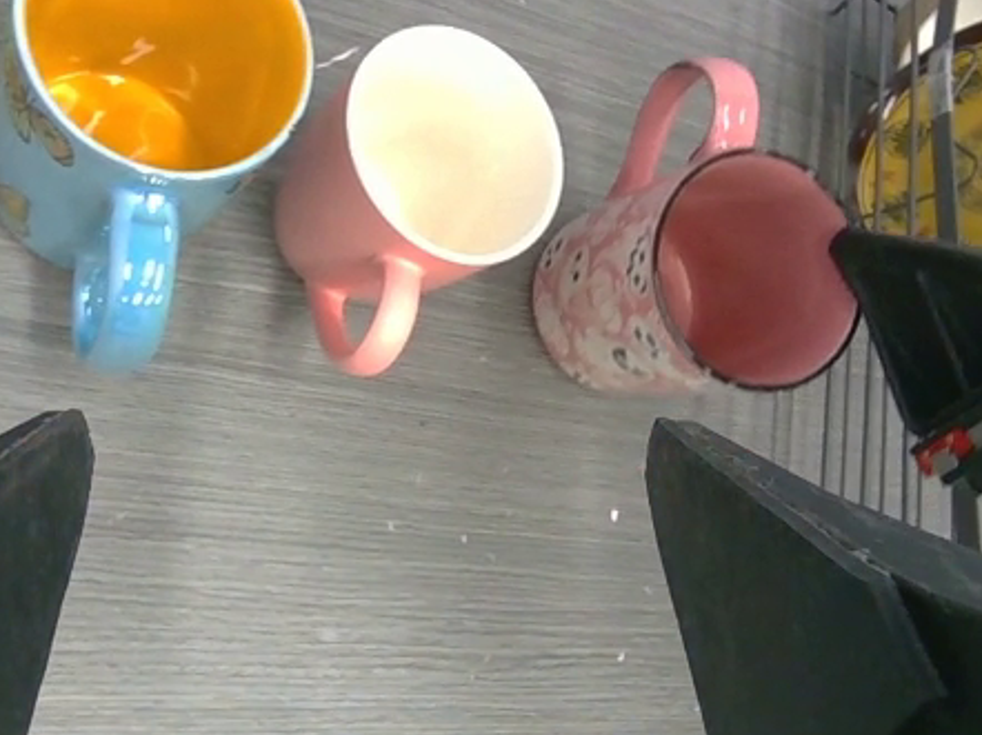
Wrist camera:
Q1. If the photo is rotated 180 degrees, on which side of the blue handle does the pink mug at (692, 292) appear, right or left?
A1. left

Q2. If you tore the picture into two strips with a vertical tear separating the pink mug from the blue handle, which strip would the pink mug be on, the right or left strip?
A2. right

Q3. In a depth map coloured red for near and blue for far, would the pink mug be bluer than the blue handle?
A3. yes

